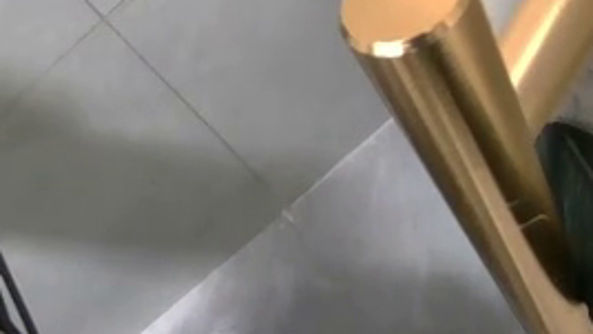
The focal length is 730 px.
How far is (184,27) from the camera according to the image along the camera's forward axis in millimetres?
662

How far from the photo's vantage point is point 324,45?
0.744 metres

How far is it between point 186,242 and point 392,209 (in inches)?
9.70

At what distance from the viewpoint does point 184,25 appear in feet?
2.164

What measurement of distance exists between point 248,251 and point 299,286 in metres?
0.085

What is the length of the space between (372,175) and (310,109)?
0.434 ft

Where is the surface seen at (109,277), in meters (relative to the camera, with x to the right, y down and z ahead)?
(-0.224, 0.132, 0.845)

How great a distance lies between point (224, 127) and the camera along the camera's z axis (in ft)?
2.549

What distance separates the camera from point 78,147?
70.9 centimetres

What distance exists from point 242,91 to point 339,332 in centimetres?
29.6

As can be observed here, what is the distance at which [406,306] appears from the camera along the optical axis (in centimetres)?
80.6

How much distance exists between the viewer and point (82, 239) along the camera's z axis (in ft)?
2.592

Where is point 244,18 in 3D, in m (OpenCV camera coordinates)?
(-0.050, -0.139, 0.676)

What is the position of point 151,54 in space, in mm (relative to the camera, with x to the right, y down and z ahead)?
(-137, -106, 669)

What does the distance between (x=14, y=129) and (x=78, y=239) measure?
0.573 feet

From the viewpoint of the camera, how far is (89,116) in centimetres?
68.8

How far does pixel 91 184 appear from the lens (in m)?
0.746
